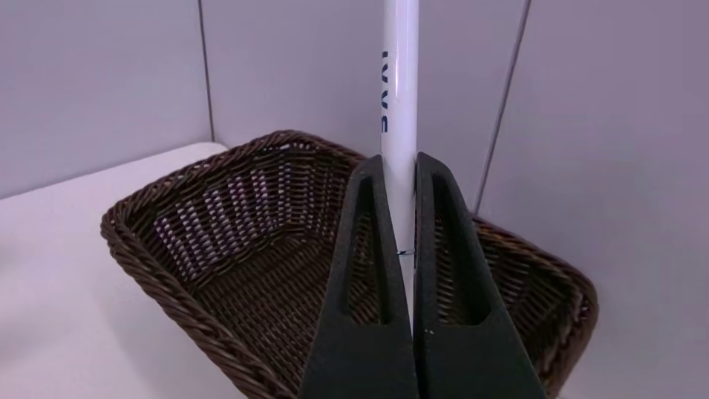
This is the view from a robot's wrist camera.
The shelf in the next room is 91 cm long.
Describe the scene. A black two-fingered gripper holds a slim white tube with dark lettering upright. Behind it, an empty-looking dark brown woven basket sits on a white surface. Plain pale grey-purple panels with dark seams form the background.
Roughly how far is the dark brown wicker basket at 260,251 from the point at 537,199 in the actual scene? Roughly is fine. Approximately 10 inches.
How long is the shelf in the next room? 91 cm
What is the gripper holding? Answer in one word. Tube
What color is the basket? Dark brown
